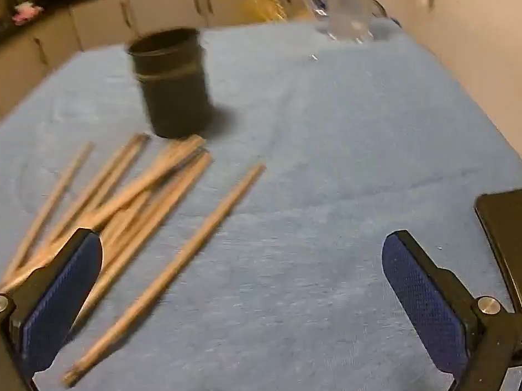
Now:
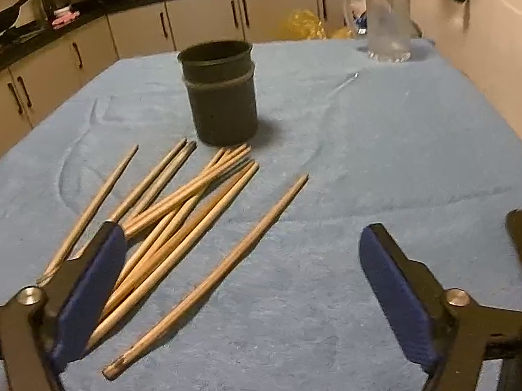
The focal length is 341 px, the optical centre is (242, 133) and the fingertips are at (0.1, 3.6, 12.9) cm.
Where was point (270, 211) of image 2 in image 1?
[224, 204]
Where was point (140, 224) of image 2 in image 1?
[94, 224]
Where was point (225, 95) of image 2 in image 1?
[176, 85]
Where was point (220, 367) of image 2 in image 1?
[176, 371]
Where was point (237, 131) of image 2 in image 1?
[188, 122]
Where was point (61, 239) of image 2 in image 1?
[18, 242]
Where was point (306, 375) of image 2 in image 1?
[263, 378]
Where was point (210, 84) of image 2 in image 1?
[159, 75]
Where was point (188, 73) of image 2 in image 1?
[138, 65]
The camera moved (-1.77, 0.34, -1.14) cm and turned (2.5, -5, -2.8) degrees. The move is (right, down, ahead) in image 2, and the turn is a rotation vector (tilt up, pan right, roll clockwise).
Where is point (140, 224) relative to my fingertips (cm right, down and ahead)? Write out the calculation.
Same point in image 1: (94, 224)
Lens distortion: too large to triangulate
Depth: about 26.6 cm
Right of the camera: about -8.5 cm
Down from the camera: about 7.5 cm
Offset = (right, down, depth) - fingertips = (-8.5, 7.5, 26.6) - (0.1, 3.6, 12.9) = (-8.6, 3.9, 13.7) cm
Between the fingers? no
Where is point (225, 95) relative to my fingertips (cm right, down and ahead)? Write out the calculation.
Same point in image 1: (176, 85)
Lens distortion: too large to triangulate
Depth: about 34.5 cm
Right of the camera = (x - centre x) * depth / focal length = (225 - 242) * 34.5 / 341 = -1.7 cm
Down from the camera = (y - centre y) * depth / focal length = (95 - 133) * 34.5 / 341 = -3.8 cm
Offset = (right, down, depth) - fingertips = (-1.7, -3.8, 34.5) - (0.1, 3.6, 12.9) = (-1.8, -7.4, 21.6) cm
Between the fingers? no
